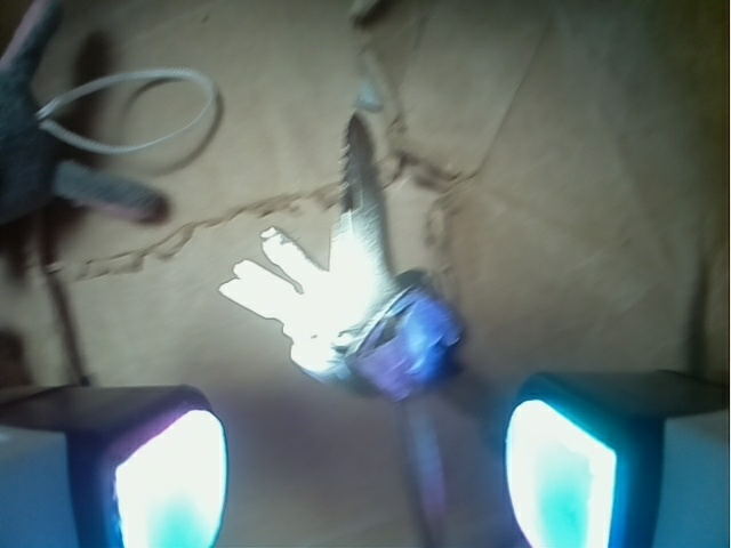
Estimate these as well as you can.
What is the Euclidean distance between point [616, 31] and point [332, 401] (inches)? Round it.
The distance is about 5 in.

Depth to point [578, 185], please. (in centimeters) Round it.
Around 9 cm.

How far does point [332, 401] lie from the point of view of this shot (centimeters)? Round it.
10 cm, roughly.

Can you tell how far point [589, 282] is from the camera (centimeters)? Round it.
I'd estimate 9 cm.

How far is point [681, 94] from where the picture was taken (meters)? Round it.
It's 0.08 m away.

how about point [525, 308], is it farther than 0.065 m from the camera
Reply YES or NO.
YES

